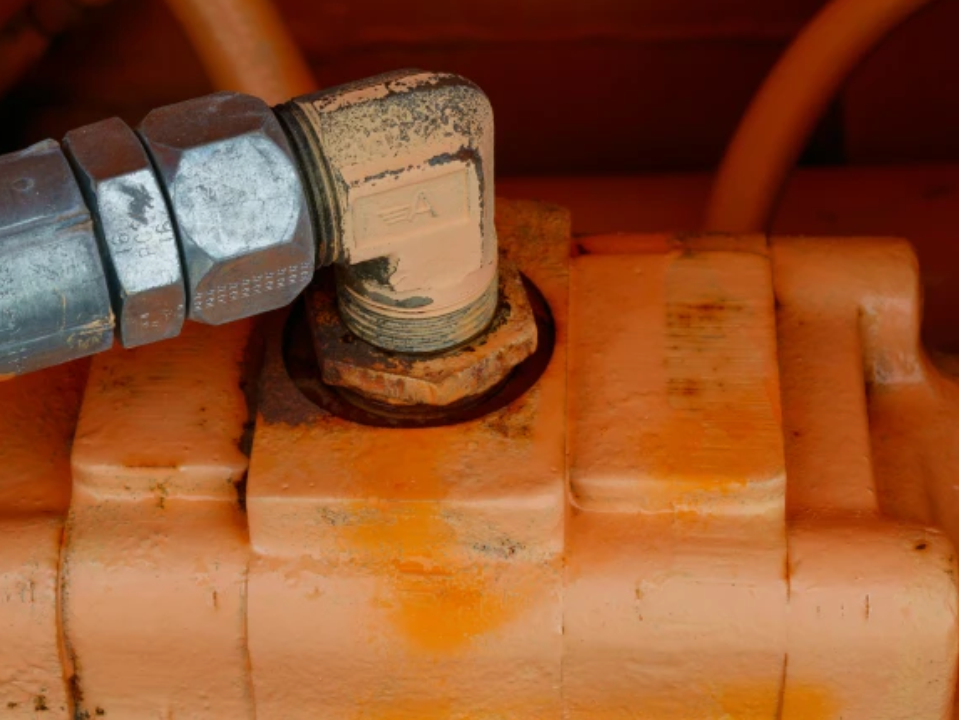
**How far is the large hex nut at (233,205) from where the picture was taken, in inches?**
Close to 18.1 inches.

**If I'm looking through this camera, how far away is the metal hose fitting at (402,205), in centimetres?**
I'd say 47.4 centimetres.

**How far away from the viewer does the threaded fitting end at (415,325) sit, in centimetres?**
Maybe 49.5 centimetres.

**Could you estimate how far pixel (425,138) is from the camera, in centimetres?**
47.0 centimetres from the camera.

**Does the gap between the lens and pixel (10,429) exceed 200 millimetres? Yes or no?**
Yes

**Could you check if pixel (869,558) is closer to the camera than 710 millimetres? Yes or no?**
Yes

